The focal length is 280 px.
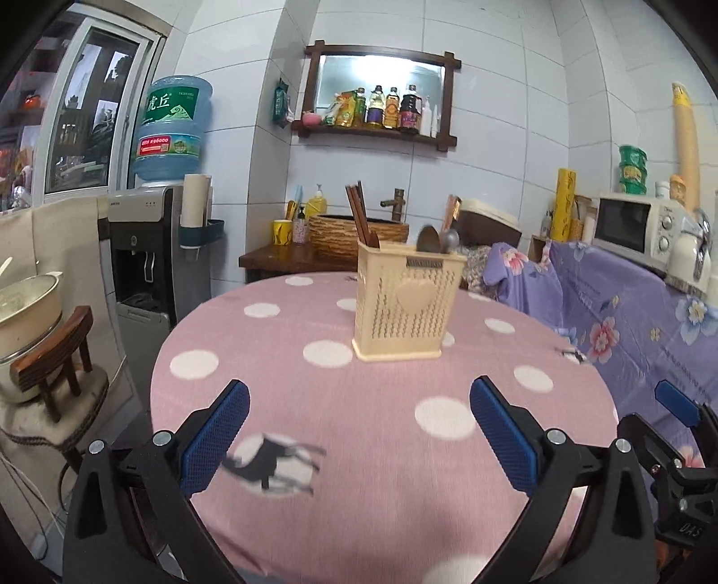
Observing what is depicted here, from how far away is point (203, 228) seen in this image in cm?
73.1

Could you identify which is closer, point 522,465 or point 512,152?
point 522,465

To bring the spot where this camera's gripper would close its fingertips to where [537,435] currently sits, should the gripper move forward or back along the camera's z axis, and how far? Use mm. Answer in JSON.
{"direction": "back", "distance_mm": 65}

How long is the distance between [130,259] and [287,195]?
79.0cm

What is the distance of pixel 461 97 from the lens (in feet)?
3.297

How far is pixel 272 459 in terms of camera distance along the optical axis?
0.201 meters

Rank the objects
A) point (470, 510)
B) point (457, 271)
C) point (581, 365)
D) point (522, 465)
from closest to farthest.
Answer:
point (522, 465) → point (470, 510) → point (457, 271) → point (581, 365)

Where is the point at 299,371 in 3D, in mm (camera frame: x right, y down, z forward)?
(-76, 89, 333)

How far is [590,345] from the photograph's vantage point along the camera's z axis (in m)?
0.667

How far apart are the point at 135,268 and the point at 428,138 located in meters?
1.279

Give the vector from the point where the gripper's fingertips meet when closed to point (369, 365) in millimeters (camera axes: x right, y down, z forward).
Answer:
(13, 52, 235)

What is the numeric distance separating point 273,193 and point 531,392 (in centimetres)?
115.4

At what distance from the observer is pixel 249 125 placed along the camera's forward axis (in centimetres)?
78.1

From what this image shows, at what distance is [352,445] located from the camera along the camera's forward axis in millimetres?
230

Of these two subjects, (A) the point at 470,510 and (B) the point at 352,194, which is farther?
(B) the point at 352,194

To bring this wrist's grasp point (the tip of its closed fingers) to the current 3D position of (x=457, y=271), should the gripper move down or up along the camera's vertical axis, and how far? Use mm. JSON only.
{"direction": "up", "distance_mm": 75}

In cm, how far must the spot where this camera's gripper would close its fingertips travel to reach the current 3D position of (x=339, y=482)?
12.8

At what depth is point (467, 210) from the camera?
103.6cm

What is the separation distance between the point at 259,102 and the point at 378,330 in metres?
0.927

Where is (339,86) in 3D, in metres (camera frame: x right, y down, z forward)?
(-0.094, -1.040, 1.031)

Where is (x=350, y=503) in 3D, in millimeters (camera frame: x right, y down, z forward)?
(-7, 155, 170)

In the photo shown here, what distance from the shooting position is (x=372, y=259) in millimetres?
323

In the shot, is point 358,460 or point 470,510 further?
point 358,460

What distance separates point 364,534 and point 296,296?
0.489 meters

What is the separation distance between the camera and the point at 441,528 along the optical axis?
147mm

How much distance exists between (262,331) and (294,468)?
0.861 ft

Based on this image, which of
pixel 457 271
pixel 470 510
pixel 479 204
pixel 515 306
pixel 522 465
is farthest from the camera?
pixel 479 204
